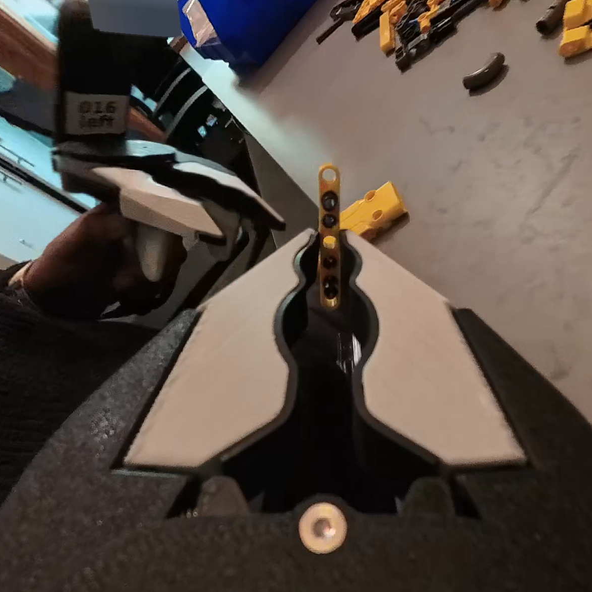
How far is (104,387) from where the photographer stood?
81 millimetres

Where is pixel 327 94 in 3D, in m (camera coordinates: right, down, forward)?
(0.028, -0.163, 0.314)

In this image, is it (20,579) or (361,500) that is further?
(361,500)

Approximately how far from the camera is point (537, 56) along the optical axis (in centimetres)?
17.2

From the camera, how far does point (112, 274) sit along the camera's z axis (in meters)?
0.30

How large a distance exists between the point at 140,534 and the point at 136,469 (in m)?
0.01

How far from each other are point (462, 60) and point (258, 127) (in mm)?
219

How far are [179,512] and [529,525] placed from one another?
50mm

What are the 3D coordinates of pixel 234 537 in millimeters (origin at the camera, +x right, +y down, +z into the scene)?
(-7, 30, 54)

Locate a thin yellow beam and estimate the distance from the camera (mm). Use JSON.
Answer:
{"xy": [329, 203], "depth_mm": 135}

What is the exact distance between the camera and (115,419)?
0.07 meters

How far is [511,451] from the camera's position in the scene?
64 millimetres

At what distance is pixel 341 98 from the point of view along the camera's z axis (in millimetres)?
295

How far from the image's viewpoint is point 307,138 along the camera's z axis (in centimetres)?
30.0

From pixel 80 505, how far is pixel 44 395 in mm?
162

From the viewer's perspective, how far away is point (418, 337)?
0.09m
